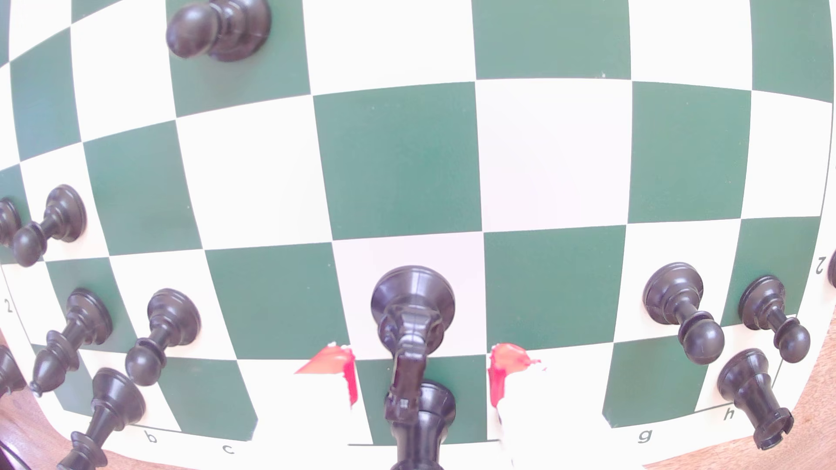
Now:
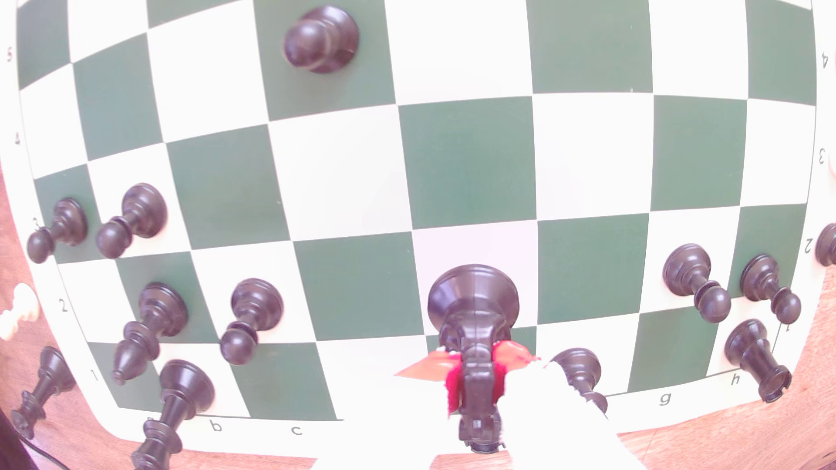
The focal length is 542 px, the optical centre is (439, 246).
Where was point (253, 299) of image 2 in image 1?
[166, 312]
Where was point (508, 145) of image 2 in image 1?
[444, 140]
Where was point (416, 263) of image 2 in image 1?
[339, 277]
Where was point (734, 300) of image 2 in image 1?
[730, 331]
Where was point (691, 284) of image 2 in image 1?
[677, 313]
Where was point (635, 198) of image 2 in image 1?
[608, 207]
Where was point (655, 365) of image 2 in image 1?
[633, 399]
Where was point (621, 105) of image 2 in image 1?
[590, 90]
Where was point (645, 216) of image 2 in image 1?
[622, 228]
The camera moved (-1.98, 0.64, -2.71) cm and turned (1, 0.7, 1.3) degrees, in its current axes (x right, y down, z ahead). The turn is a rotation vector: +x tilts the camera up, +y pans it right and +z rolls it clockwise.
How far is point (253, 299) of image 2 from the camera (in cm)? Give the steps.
In image 1: (166, 312)
Lens distortion: too large to triangulate
Depth by eye ≈ 15.9 cm
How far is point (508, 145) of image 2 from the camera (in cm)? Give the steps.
In image 1: (444, 140)
Lens distortion: small
With the camera's turn undone = (444, 140) rotated by (-1, -0.7, -1.3) degrees = (435, 150)
Shift in x = 435 − 508 = -73 px
Pixels from centre = 435 − 439 = -4 px
Depth = (focal length × move right − pixels from centre × move ahead) ÷ shift = (542 × (-1.98) − (-4) × (-2.71)) ÷ (-73) = (-1073.16 − 10.84) ÷ (-73) = -1084 ÷ (-73) = 14.8 cm
